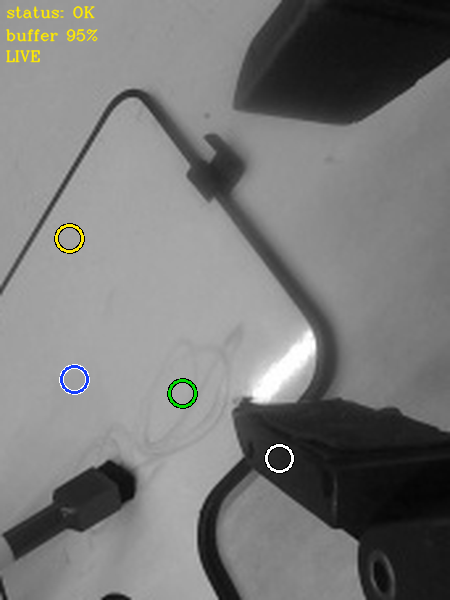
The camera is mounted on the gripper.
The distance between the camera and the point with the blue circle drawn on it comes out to 24.5 cm.
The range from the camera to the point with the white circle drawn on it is 8.3 cm.
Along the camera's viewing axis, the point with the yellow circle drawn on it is 26.2 cm out.
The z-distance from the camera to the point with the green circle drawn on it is 20.2 cm.
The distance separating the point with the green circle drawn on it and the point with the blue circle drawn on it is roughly 6.5 cm.
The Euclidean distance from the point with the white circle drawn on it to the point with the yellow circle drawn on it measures 20.1 cm.
